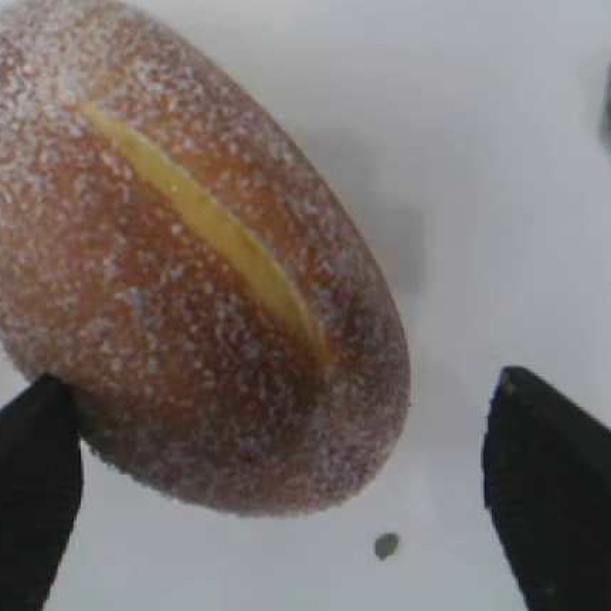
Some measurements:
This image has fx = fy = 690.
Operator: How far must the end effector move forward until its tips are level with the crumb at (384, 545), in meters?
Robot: 0.031 meters.
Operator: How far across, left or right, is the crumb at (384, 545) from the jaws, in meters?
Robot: Right 0.027 meters.
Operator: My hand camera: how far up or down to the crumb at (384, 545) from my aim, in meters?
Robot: Down 0.072 meters.
